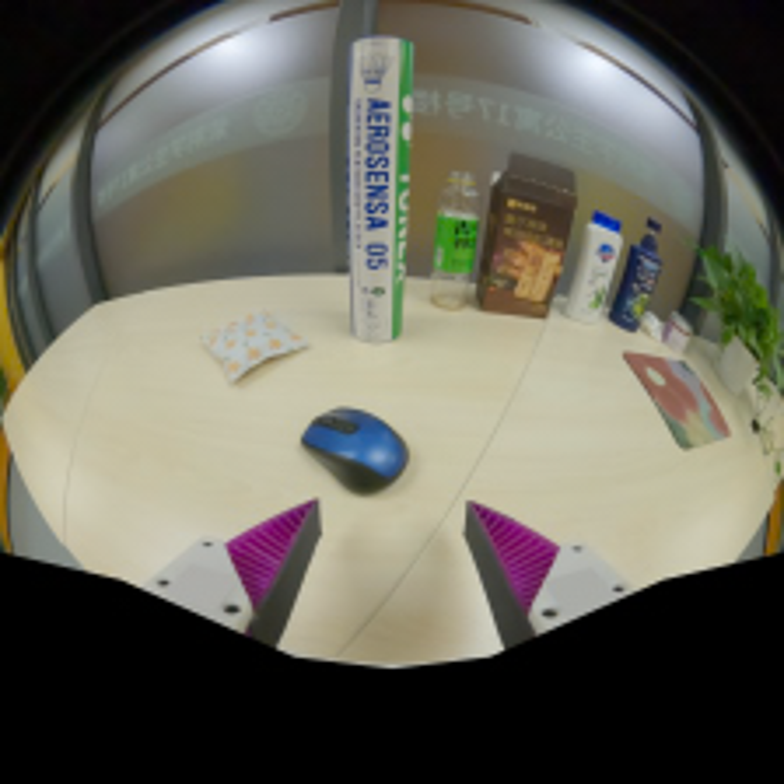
Would making a life-size cutout of the brown box at [530, 239] as large as the blue mouse really is require scaling it up?
no
Reading the image from its top edge downward, does the white packet at [250, 344] come after the tall shuttlecock tube?
yes
Which sideways nudge to the tall shuttlecock tube is the risky one with the white packet at [250, 344] nearby, right or left from the camera's view?
left
If the image were flipped so that up becomes down, which side of the tall shuttlecock tube would the white packet at [250, 344] be on, right or left?
left
Should I tell someone to clear more table space for the blue mouse than for the brown box at [530, 239]?
no
Trimming the image upward from its lower edge, which of the tall shuttlecock tube or the white packet at [250, 344] is the last to be trimmed off?
the tall shuttlecock tube
